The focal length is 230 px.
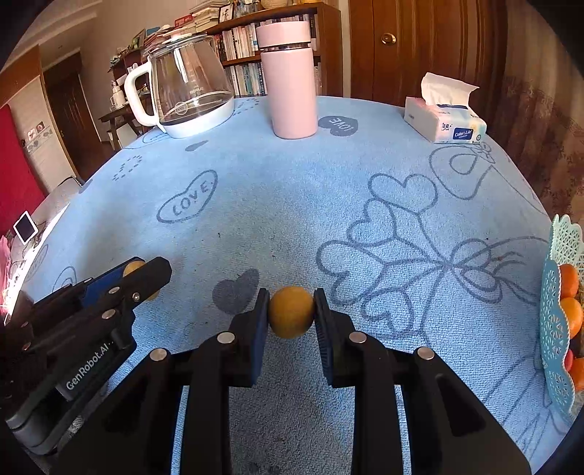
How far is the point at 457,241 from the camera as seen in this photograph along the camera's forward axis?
153mm

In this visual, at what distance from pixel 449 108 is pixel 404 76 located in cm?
89.2

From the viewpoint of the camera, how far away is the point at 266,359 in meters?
0.12

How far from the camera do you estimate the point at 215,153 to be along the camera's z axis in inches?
10.59

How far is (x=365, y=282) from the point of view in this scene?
0.14m

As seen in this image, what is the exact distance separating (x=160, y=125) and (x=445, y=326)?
505mm

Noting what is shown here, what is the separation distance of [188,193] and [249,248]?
4.32 inches

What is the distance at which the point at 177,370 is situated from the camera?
6.3 centimetres

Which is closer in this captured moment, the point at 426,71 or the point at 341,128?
the point at 341,128

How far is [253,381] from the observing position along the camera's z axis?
6.5 cm

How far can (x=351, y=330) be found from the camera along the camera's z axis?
0.09 m

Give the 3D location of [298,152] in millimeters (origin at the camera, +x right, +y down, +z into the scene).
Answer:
(11, -102, 251)

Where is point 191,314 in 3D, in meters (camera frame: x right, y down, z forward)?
(-0.068, 0.052, 0.139)

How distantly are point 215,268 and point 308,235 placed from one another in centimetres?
7.6

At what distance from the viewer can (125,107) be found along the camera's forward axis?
1335 mm

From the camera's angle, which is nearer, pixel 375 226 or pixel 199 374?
pixel 199 374

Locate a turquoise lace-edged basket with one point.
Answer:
(555, 329)

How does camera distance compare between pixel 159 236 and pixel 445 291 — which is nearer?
pixel 445 291
